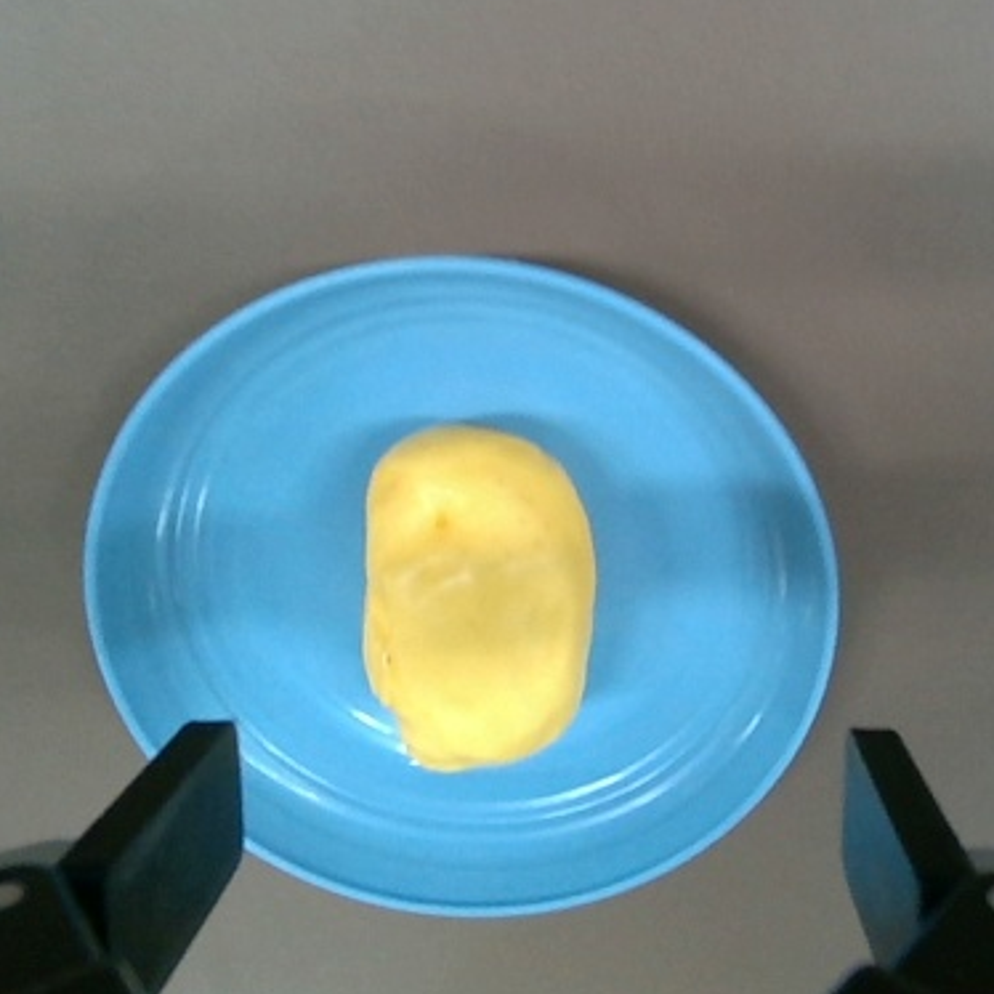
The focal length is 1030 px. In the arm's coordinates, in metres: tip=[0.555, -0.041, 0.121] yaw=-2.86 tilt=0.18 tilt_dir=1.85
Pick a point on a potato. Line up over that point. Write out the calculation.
Potato: pixel (482, 556)
Going straight down, the gripper lands at: (572, 508)
Offset right in the picture ≈ -0.021 m
Offset up in the picture ≈ -0.004 m
Picture right, in the arm's axes = (cos(yaw), sin(yaw)) = (cos(-2.86), sin(-2.86)) = (-0.961, -0.278)
Picture up, in the arm's axes = (-sin(yaw), cos(yaw)) = (0.278, -0.961)
Move = offset right × picture right + offset up × picture up = -0.021 × (-0.961, -0.278) + (-0.004) × (0.278, -0.961) = (0.019, 0.010) m
New position = tip + move = (0.555, -0.041) + (0.019, 0.010) = (0.574, -0.031) m
Distance to move = √(0.019² + 0.010²) = 0.021 m
Already lined up (within 0.02 m)? 0.021 ≥ 0.02, so no
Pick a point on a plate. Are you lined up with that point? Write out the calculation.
Plate: pixel (227, 519)
Going straight down, the gripper lands at: (572, 508)
Offset right in the picture ≈ -0.095 m
Offset up in the picture ≈ -0.012 m
Picture right, in the arm's axes = (cos(yaw), sin(yaw)) = (cos(-2.86), sin(-2.86)) = (-0.961, -0.278)
Picture up, in the arm's axes = (-sin(yaw), cos(yaw)) = (0.278, -0.961)
Move = offset right × picture right + offset up × picture up = -0.095 × (-0.961, -0.278) + (-0.012) × (0.278, -0.961) = (0.088, 0.038) m
New position = tip + move = (0.555, -0.041) + (0.088, 0.038) = (0.643, -0.003) m
Distance to move = √(0.088² + 0.038²) = 0.096 m
Lined up (within 0.02 m)? 0.096 ≥ 0.02, so no
